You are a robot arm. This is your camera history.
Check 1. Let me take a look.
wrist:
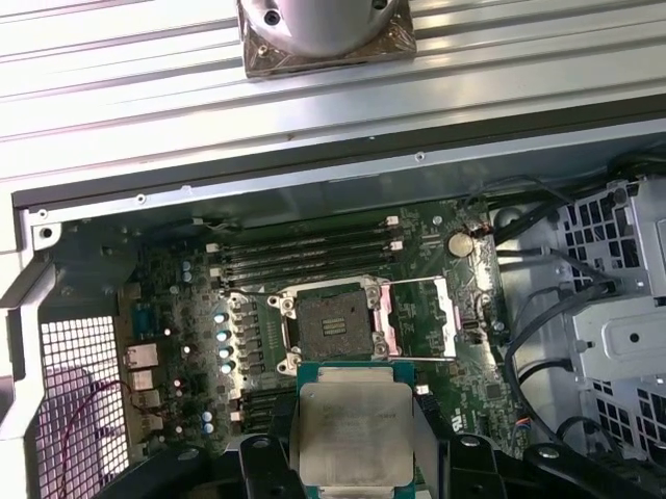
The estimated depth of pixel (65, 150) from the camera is thirty-eight centimetres.
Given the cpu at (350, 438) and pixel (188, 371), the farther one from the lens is pixel (188, 371).
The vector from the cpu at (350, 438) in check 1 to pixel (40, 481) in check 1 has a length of eighteen centimetres.
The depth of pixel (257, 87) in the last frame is thirty-eight centimetres.
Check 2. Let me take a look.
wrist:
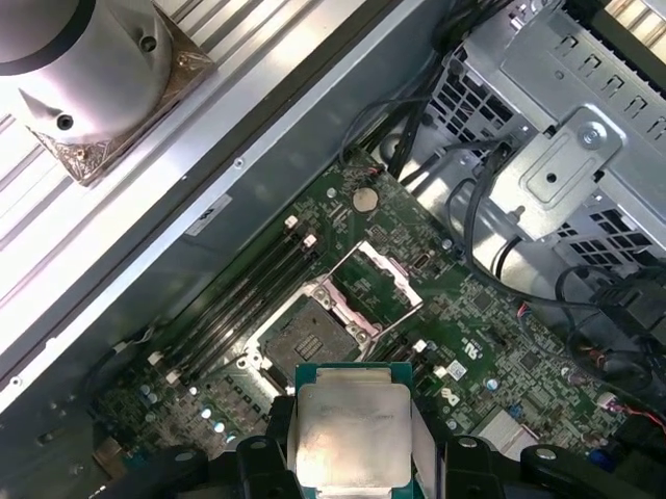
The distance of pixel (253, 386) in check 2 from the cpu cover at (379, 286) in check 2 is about thirteen centimetres.
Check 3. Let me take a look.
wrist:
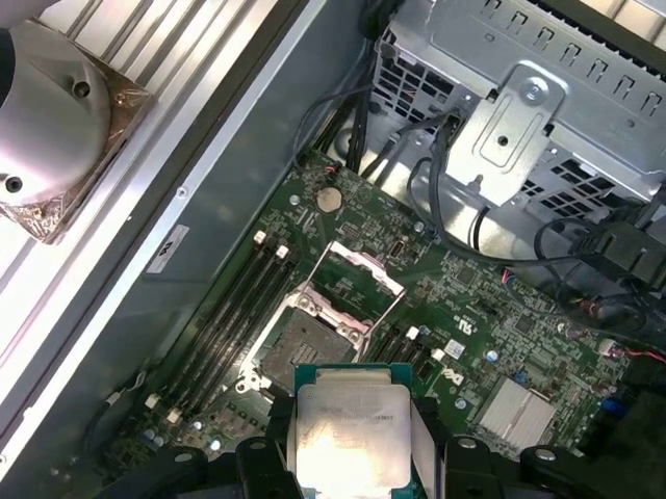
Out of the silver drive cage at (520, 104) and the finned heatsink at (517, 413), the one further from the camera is the finned heatsink.
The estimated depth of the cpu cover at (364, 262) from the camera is thirty-two centimetres.
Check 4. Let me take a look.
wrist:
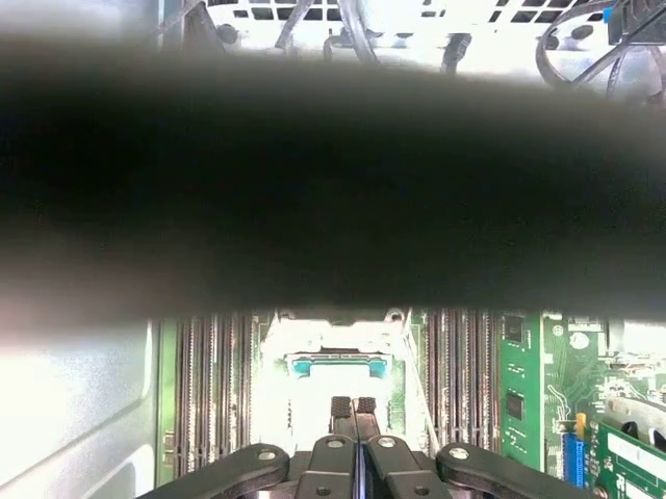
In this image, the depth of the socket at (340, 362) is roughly twenty centimetres.
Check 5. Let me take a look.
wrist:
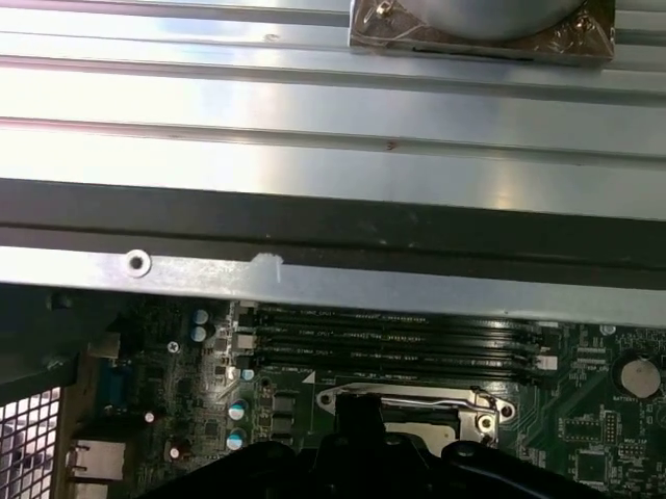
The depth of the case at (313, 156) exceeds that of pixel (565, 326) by four centimetres.
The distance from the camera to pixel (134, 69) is twenty-five centimetres.
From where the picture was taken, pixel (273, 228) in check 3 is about thirty-three centimetres away.
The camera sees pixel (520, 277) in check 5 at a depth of seven centimetres.
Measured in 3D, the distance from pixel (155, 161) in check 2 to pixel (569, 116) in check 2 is thirty-two centimetres.
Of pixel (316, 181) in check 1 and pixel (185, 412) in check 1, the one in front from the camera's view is pixel (316, 181) in check 1.
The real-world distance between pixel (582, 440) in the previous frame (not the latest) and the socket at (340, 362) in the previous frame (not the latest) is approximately twelve centimetres.
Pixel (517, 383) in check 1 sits thirty-three centimetres from the camera.
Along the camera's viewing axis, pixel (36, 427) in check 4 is twelve centimetres out.
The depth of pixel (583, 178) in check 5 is twenty-five centimetres.
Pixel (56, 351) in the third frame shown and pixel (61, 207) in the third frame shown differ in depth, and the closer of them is pixel (56, 351) in the third frame shown.
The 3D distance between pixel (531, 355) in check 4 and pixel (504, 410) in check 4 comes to three centimetres.
